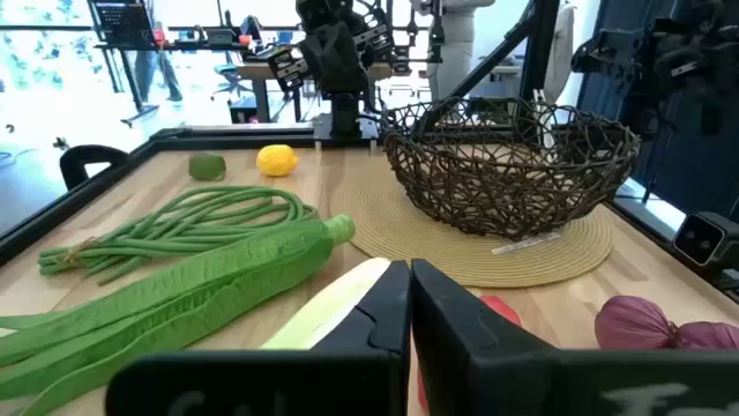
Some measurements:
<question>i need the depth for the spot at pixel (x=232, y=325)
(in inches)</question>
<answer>~12.8 inches</answer>
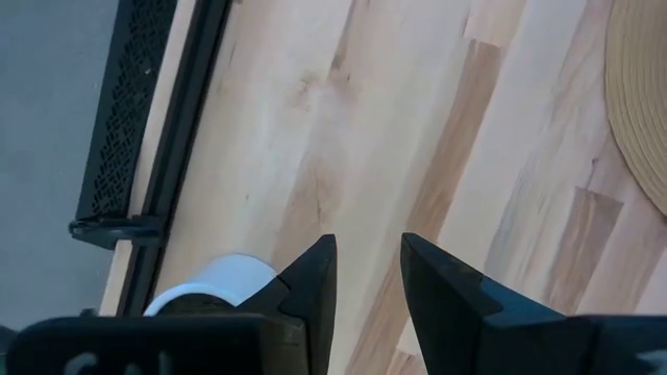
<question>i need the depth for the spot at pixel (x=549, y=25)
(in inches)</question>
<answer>~10.5 inches</answer>
